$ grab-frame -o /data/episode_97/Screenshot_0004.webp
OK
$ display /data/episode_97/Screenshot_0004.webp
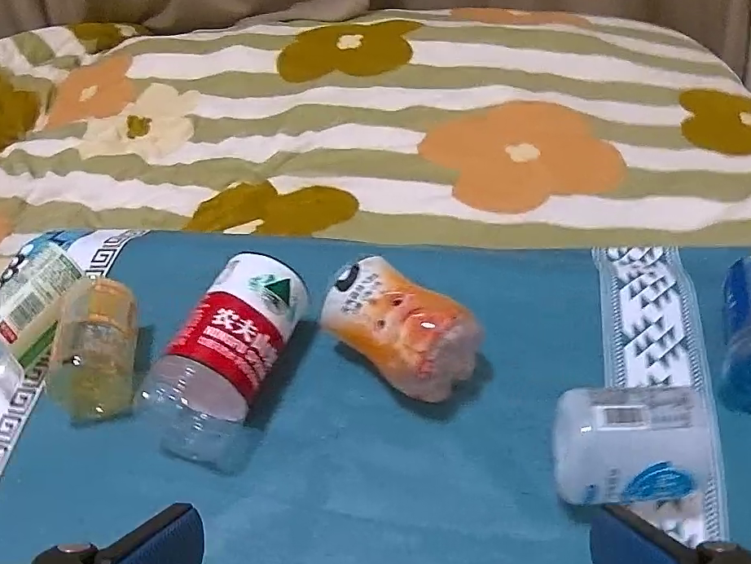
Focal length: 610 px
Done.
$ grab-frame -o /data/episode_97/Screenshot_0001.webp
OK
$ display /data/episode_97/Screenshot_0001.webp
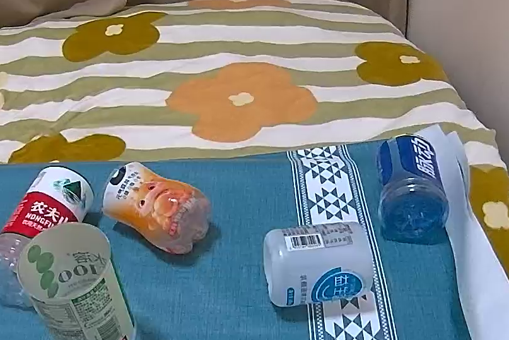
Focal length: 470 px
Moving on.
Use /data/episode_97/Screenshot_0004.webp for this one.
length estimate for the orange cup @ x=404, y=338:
97mm
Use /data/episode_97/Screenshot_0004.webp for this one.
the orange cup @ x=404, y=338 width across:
56mm
